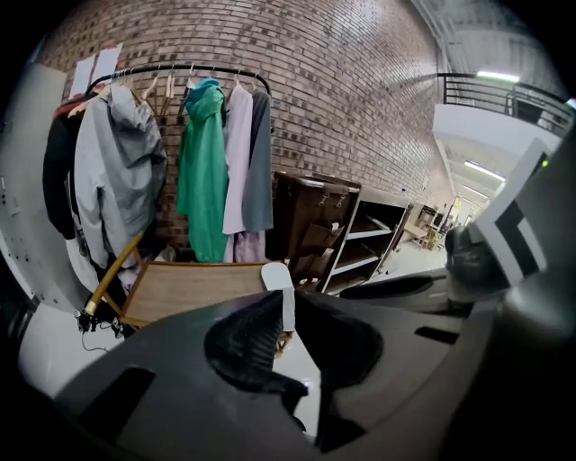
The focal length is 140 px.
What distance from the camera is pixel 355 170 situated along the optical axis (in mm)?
1233

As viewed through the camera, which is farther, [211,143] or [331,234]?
[331,234]

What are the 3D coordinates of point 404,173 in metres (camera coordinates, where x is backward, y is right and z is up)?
(-1.631, 1.762, 0.834)

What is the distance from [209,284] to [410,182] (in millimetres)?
2967

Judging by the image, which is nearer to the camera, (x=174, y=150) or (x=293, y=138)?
(x=174, y=150)

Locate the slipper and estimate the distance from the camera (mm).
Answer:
(277, 275), 561 mm

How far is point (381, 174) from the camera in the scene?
4.644ft

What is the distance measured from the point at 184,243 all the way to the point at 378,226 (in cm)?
159.4

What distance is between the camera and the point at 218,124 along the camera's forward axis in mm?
359

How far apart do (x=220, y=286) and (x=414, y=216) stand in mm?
3948

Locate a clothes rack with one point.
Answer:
[180,67]

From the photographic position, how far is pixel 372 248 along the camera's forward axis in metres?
1.322

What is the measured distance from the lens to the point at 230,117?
1.344 feet

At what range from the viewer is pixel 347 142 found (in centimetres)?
104.3

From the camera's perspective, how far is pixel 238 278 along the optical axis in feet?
1.754

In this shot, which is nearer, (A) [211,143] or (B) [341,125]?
(A) [211,143]

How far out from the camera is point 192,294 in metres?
0.415

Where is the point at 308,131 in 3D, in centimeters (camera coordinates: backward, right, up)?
(-87.9, 14.1, 70.8)

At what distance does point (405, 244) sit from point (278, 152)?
12.762ft
